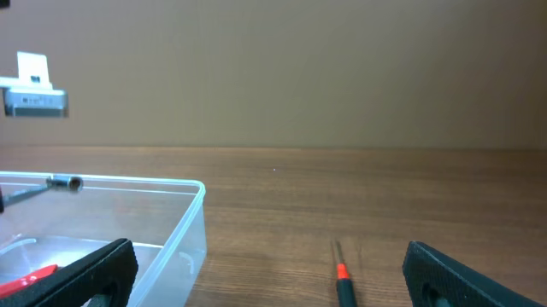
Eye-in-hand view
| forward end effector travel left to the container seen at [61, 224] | 22 cm |
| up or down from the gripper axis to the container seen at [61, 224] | Down |
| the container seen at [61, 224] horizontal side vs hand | Left |
